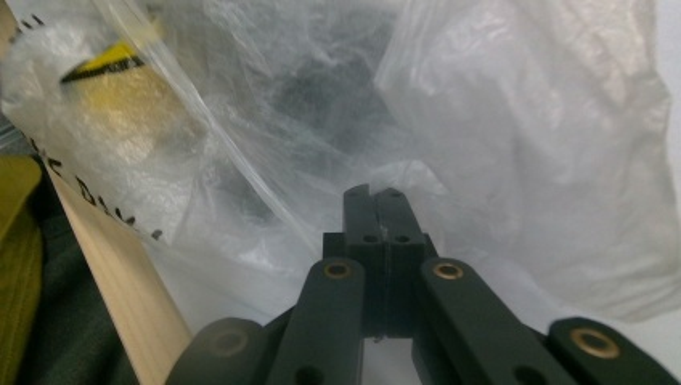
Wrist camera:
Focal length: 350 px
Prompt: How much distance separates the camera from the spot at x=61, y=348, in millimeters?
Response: 199 mm

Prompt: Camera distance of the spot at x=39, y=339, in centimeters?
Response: 20.1 cm

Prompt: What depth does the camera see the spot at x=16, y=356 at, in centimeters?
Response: 18.9 cm

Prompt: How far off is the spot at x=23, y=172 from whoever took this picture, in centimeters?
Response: 27.1 cm

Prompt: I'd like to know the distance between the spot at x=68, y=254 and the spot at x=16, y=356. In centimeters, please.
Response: 6.4 cm

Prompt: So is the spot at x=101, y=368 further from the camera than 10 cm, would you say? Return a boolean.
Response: true

